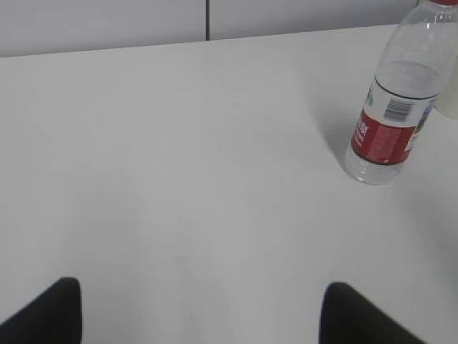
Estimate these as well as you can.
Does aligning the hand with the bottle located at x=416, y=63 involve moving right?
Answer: yep
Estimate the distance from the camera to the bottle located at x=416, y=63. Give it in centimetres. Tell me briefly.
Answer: Looks like 36.5 centimetres.
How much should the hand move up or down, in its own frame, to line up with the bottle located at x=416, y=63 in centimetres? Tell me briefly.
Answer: Around 4.3 centimetres up, I think.
